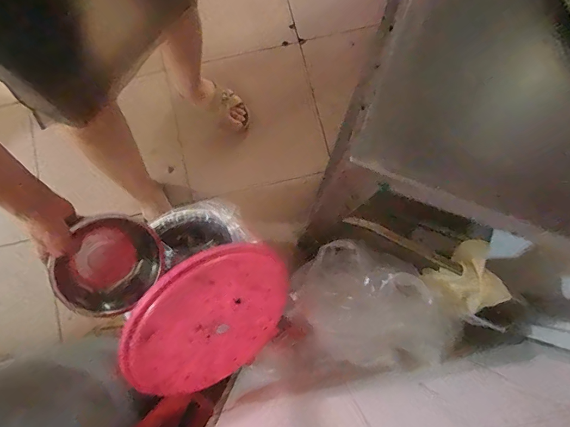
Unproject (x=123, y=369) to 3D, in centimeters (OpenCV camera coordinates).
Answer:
(-21.2, 20.4, 48.1)

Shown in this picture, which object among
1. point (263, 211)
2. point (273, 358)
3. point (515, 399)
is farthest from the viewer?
point (263, 211)

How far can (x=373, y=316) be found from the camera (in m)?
0.570

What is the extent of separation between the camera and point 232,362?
0.613 metres

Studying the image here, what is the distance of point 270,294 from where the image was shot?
1.883ft

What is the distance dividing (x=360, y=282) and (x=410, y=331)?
0.374 feet

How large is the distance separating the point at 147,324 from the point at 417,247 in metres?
0.400

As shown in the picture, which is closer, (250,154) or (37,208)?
(37,208)

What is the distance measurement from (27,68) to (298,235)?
67.3 cm

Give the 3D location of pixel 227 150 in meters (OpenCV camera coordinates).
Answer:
(-0.162, -0.178, 1.026)

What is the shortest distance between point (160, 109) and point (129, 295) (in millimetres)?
648

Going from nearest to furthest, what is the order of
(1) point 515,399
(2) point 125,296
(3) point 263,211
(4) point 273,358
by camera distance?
1. (1) point 515,399
2. (2) point 125,296
3. (4) point 273,358
4. (3) point 263,211

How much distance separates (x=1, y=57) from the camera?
18.67 inches

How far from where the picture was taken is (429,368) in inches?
22.91

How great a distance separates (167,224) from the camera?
27.58 inches

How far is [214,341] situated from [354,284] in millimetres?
230

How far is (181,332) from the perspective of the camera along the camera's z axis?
0.498 meters

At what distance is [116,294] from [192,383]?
0.587 ft

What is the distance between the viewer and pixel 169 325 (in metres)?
0.482

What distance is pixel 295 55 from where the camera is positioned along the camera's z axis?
109.2cm

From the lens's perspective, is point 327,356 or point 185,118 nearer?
point 327,356

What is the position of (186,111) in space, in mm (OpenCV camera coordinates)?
(-278, -288, 1032)

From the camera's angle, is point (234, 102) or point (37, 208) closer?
point (37, 208)
